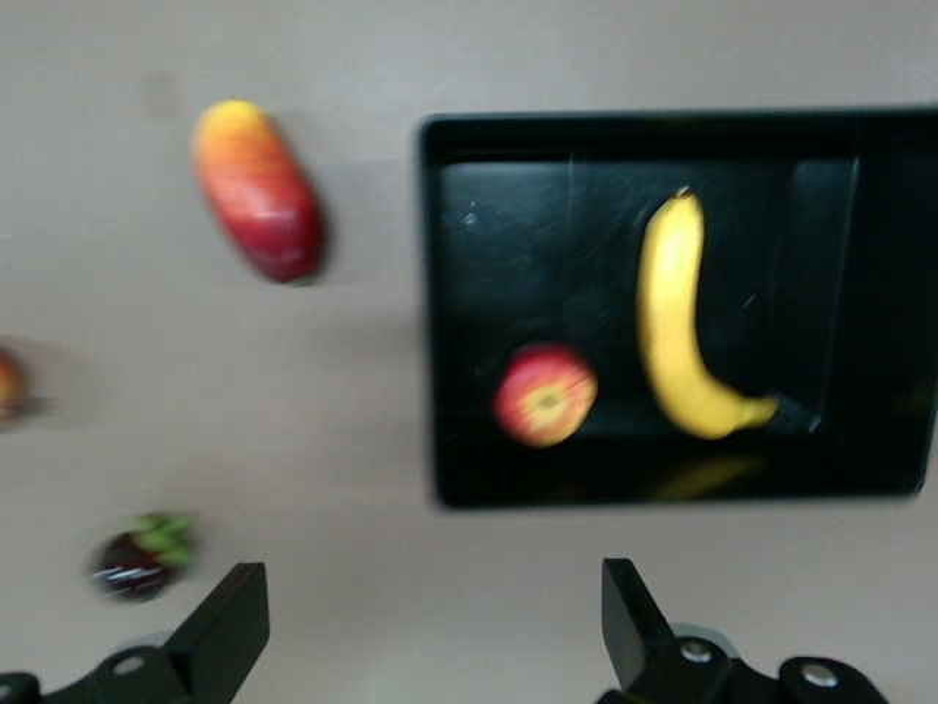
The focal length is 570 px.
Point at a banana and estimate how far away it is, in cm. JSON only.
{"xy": [708, 409], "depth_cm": 41.8}
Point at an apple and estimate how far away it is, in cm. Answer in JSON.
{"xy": [545, 395], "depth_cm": 38.5}
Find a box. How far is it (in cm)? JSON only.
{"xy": [818, 286], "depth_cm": 42.6}
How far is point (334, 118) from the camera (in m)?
0.398
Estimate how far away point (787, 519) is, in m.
0.481
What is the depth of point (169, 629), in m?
0.512
